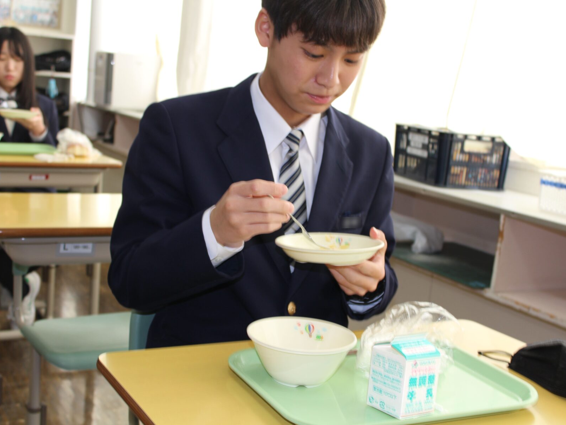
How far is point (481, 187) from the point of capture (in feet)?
8.09

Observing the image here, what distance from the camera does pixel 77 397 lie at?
2.66 metres

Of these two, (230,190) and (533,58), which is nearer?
(230,190)

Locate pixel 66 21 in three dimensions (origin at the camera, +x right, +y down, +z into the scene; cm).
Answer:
(-219, -193, 650)

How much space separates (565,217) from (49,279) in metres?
2.49

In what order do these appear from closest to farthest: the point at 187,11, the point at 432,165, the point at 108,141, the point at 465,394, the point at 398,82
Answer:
the point at 465,394
the point at 432,165
the point at 398,82
the point at 187,11
the point at 108,141

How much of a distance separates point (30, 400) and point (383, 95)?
1.94 m

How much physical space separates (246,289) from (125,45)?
16.9ft

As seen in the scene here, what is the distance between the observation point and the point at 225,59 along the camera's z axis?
170 inches

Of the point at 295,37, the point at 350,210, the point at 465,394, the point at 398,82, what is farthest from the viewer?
the point at 398,82

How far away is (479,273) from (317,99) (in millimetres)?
1276

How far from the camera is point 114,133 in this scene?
17.7ft

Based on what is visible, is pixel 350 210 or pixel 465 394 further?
pixel 350 210

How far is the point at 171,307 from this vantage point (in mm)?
1371

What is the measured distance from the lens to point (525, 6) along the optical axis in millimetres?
2311

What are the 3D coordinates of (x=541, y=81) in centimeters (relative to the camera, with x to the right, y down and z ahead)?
(92, -47, 226)

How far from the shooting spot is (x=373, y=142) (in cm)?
156

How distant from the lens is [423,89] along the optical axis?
9.07 feet

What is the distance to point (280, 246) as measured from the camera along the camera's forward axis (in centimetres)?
104

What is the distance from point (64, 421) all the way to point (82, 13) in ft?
16.2

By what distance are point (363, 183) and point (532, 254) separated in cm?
94

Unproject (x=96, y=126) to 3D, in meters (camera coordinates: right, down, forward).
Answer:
(-1.77, -0.82, 6.08)

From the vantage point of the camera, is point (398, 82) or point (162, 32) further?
point (162, 32)
